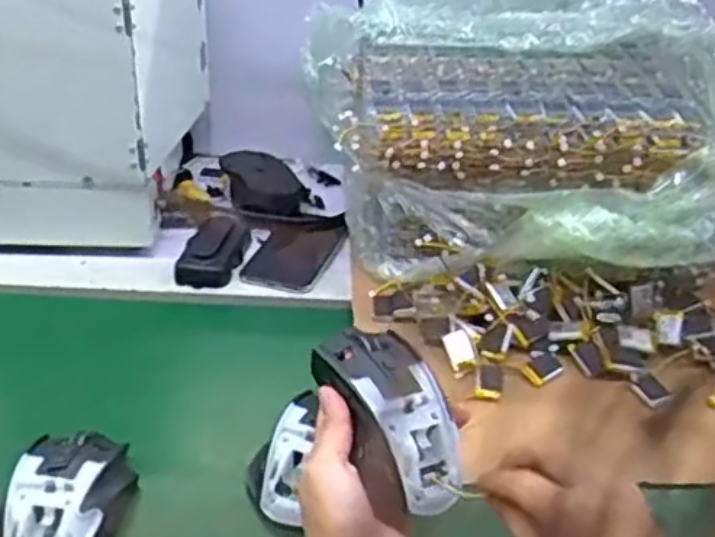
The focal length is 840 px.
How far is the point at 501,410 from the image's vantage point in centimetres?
64.6

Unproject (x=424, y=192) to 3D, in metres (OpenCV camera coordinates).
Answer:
(0.056, -0.064, 0.712)

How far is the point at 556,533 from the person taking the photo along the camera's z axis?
42.6cm

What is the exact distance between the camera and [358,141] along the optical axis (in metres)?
0.71

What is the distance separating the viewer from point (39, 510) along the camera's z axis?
0.50 meters

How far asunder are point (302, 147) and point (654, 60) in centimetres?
40.0

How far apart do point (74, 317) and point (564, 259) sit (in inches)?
16.39

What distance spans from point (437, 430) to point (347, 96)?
0.48 meters

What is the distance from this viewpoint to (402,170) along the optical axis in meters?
0.71

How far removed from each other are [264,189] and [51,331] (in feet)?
0.98

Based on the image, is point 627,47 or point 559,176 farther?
point 627,47

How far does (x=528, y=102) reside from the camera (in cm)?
74.4

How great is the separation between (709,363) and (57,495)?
0.50 meters

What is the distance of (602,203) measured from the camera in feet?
2.28

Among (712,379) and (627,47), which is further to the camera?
(627,47)

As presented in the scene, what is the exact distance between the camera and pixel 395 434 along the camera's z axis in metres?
0.45

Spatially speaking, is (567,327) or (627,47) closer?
(567,327)

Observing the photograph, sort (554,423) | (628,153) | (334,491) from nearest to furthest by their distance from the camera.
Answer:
(334,491), (554,423), (628,153)

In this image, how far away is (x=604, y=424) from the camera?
2.134 feet

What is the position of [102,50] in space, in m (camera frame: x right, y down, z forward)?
(-0.214, -0.183, 0.703)

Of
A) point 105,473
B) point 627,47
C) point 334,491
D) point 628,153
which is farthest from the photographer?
point 627,47

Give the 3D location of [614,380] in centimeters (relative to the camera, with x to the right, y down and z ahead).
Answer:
(20.3, 8.9, 66.8)

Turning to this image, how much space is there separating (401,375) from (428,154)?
0.935 feet
